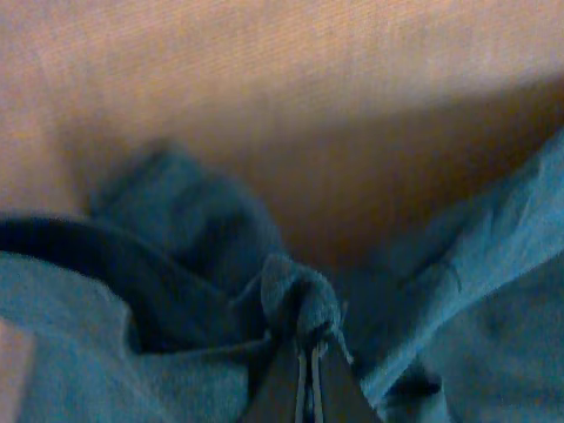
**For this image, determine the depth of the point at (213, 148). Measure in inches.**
Somewhere near 8.5 inches.

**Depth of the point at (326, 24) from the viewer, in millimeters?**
It's 220 millimeters away.

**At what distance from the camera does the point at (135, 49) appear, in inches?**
I'd say 8.1 inches.

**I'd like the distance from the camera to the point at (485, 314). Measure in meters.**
0.244 meters.

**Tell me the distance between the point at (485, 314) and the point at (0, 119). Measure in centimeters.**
I get 30.2 centimeters.

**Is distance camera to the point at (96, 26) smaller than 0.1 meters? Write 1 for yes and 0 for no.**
0

